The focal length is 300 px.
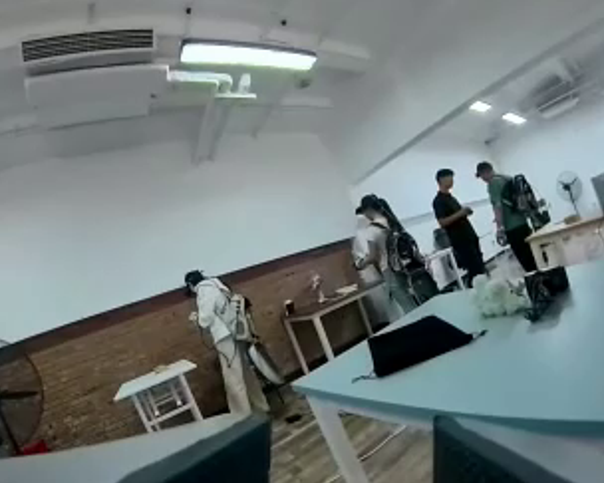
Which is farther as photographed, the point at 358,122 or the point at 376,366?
the point at 358,122

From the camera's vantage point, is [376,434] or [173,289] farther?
[173,289]

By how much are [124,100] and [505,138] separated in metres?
6.883

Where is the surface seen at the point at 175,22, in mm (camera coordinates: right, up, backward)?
(-1060, 1784, -2150)

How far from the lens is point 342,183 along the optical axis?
13.879 feet

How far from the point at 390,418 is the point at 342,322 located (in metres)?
3.330

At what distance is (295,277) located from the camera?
359.7cm

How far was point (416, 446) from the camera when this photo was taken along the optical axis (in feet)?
4.122

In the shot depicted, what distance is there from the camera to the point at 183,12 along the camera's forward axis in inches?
84.05

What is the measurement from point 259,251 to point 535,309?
307.4cm

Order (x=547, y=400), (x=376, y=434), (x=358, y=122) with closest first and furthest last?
(x=547, y=400)
(x=376, y=434)
(x=358, y=122)

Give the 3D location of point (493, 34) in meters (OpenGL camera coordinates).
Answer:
(1.627, 1.904, -2.102)

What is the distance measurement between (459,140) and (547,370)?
648.7 cm

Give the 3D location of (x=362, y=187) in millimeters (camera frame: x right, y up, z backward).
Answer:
(885, 807, -4379)

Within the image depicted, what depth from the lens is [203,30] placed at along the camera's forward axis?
7.521 feet

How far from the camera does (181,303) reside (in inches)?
116.23

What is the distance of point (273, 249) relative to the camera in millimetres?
3524

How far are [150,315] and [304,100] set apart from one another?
306.4 cm

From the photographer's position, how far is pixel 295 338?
3341 millimetres

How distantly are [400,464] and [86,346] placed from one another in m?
2.840

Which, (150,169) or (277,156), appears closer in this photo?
(150,169)

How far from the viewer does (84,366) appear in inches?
95.05

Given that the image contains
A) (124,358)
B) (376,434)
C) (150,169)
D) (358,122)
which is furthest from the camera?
(358,122)
